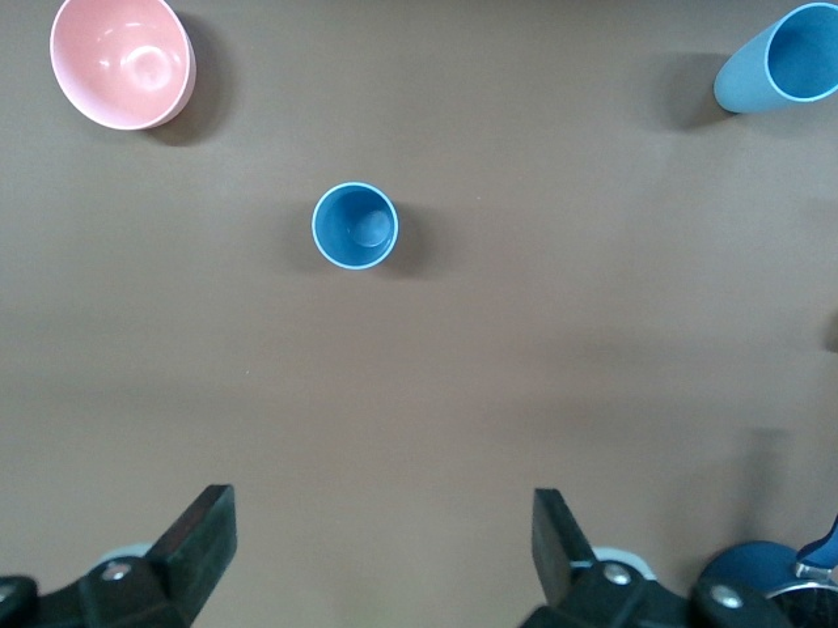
Right now, the small matte light-blue cup @ (356, 219) is 43.6 cm from the gripper tips.
